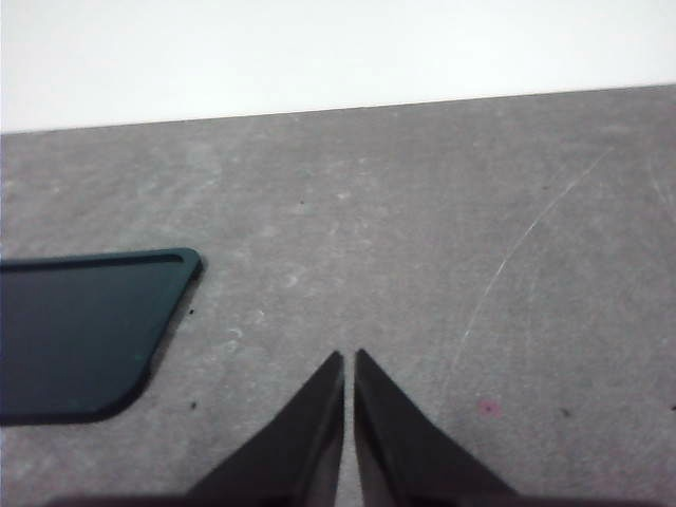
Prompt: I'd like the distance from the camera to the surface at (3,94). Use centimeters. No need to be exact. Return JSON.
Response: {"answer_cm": 69}

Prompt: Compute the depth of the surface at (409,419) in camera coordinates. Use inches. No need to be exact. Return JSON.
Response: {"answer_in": 3}

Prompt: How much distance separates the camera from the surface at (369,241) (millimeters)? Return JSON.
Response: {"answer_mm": 383}

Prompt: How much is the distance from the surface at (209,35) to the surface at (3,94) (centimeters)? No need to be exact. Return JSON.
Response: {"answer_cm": 33}

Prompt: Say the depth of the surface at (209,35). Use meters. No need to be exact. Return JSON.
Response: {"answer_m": 0.63}

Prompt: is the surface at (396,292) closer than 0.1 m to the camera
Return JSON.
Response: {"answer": false}

